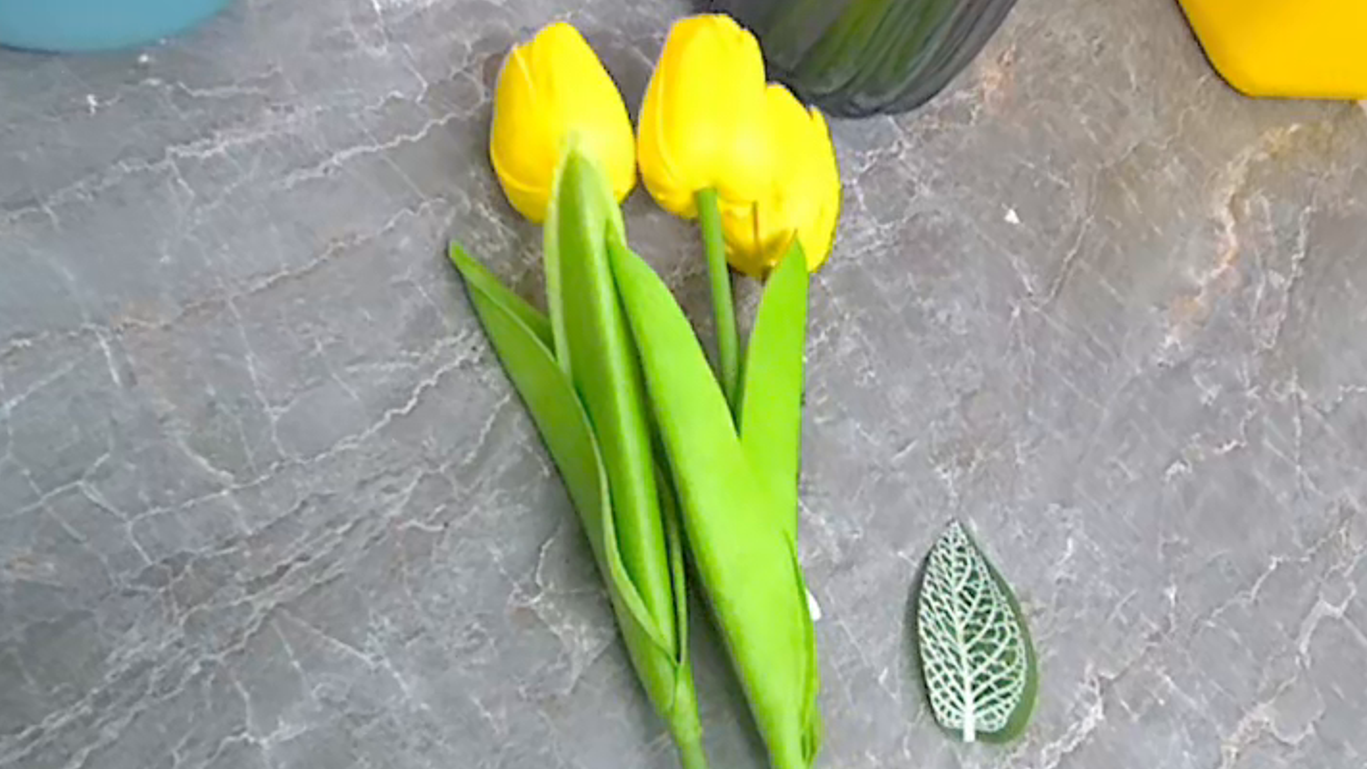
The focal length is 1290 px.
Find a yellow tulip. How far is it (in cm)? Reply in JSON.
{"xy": [704, 135], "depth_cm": 29.8}
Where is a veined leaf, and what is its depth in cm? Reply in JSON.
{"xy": [973, 633], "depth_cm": 32.1}
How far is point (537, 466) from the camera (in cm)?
28.0
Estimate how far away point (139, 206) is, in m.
0.256
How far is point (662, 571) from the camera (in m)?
0.262
